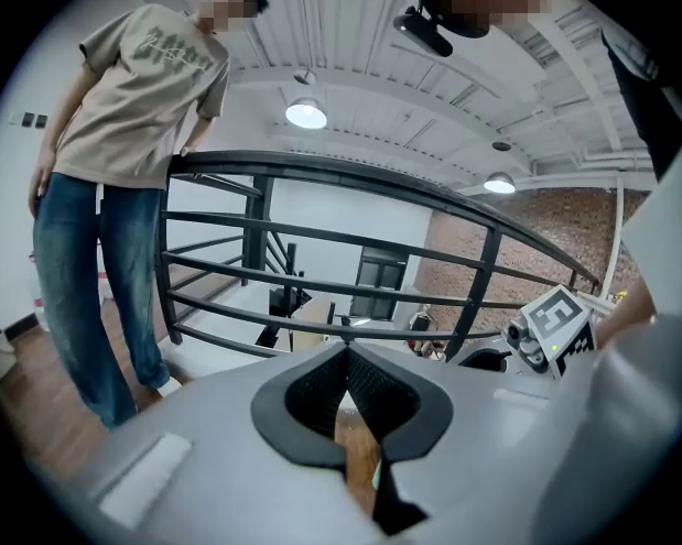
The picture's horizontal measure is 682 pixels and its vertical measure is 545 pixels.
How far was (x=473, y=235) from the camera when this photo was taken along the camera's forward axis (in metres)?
3.526

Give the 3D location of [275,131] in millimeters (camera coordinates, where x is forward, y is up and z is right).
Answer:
(2948, 3209, -1499)

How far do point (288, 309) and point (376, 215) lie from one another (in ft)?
12.746

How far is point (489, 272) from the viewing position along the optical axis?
561mm

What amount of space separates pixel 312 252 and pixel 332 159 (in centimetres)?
495.0

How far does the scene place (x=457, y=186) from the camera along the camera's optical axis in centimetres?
396.2

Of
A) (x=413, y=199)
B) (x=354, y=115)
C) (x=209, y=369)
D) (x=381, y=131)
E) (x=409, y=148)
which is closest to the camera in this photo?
(x=413, y=199)

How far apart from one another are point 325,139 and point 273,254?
2983 mm

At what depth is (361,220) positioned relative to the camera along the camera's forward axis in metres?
5.119

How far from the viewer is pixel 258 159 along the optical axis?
16.06 inches

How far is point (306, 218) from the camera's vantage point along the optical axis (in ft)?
16.317

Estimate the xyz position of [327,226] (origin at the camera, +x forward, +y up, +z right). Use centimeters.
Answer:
(511.0, 146.0, -41.8)

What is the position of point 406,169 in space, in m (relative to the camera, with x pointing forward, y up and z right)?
(4.341, 3.136, 1.972)

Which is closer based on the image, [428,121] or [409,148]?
[428,121]

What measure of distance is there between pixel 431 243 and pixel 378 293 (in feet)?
18.353

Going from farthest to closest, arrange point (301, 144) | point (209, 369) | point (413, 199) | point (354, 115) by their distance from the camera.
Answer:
point (301, 144) > point (354, 115) > point (209, 369) > point (413, 199)

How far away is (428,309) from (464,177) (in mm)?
4082

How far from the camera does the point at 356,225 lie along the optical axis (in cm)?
516.1

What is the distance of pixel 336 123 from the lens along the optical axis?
2.732 metres

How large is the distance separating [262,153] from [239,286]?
1.252m

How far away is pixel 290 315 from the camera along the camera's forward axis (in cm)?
326.5

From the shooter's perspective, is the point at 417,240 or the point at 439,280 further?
the point at 417,240

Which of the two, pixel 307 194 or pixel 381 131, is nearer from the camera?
pixel 381 131
